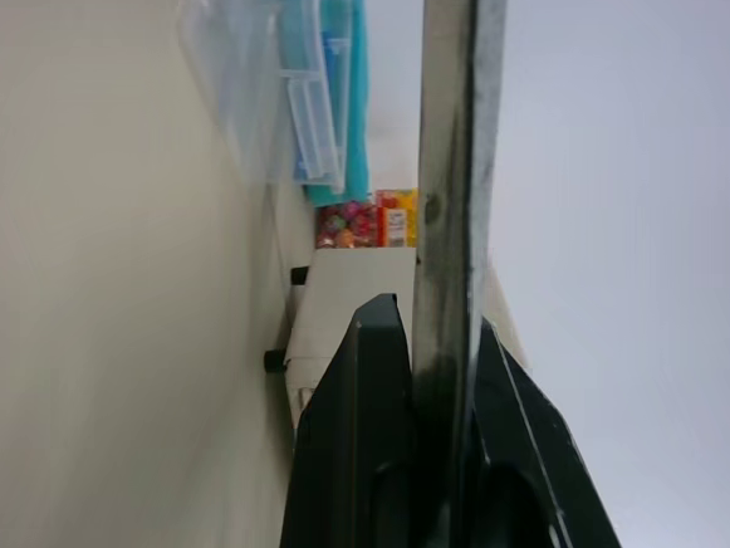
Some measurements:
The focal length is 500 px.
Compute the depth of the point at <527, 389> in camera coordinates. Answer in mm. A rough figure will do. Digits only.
69

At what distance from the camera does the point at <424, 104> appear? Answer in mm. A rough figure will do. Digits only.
60

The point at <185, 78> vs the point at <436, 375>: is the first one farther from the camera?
yes

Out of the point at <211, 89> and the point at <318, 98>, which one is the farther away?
point at <318, 98>

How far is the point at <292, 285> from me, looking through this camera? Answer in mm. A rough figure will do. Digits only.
410

